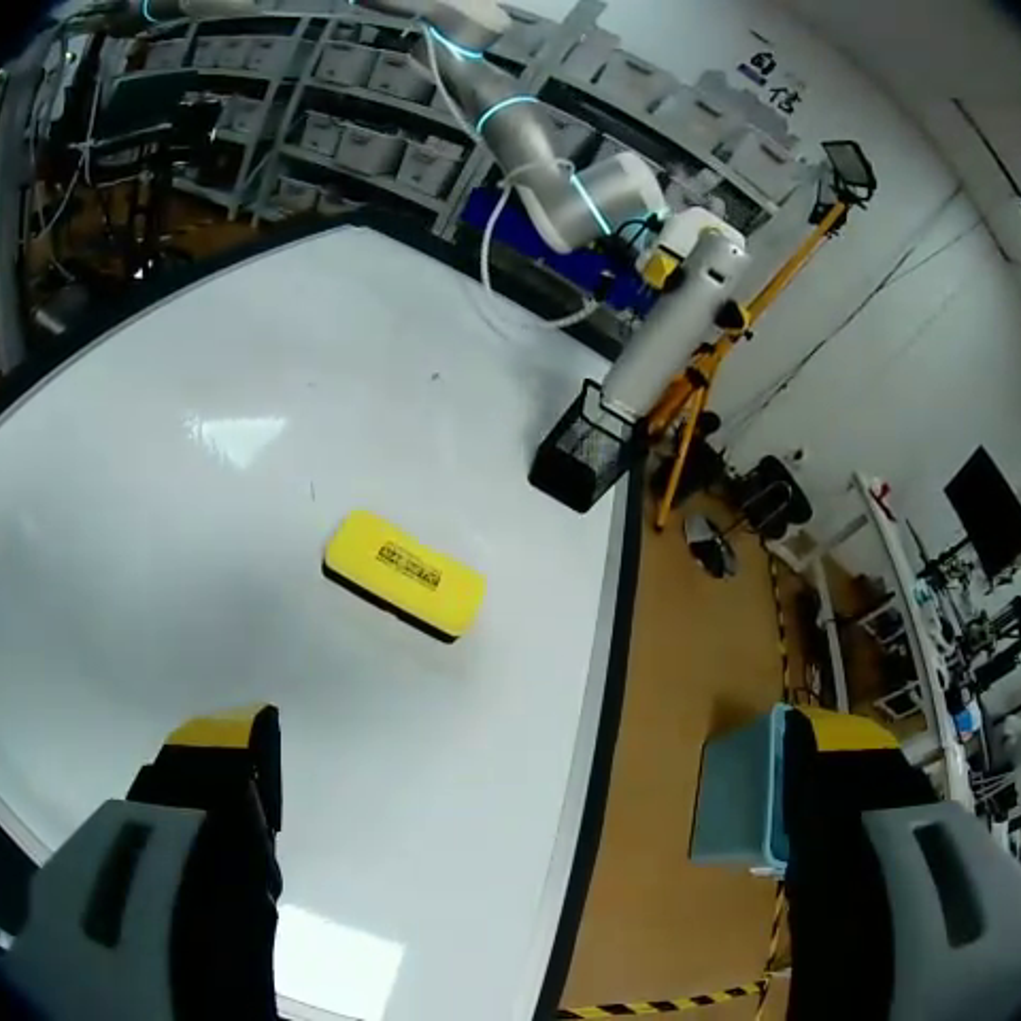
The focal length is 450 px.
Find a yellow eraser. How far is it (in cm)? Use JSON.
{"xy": [424, 586], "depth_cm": 29.4}
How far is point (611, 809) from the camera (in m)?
1.073
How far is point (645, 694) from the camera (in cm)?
137.2
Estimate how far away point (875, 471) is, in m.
2.462
